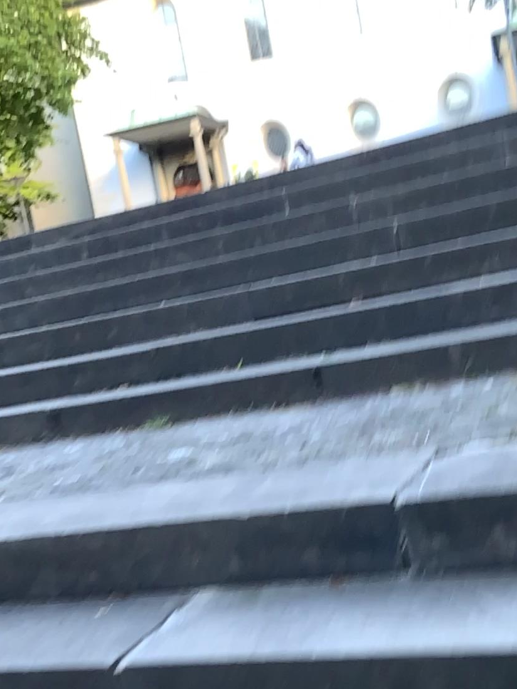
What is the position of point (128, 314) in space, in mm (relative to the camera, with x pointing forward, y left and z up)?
(4670, 602, 139)

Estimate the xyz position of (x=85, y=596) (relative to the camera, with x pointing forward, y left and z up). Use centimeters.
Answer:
(206, 35, -52)

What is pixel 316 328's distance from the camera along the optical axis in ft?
12.5

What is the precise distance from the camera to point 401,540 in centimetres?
177

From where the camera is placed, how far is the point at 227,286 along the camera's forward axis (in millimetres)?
4542

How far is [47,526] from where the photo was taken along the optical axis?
223cm

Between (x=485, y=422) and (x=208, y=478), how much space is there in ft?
2.44

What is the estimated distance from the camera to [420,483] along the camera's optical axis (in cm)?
186

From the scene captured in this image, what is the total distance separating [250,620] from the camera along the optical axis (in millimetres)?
1785

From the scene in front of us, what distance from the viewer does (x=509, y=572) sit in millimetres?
1682

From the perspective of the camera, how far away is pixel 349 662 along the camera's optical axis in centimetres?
153

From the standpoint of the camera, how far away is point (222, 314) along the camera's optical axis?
431cm

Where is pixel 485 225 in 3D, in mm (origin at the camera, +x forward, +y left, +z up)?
(4170, -945, 497)
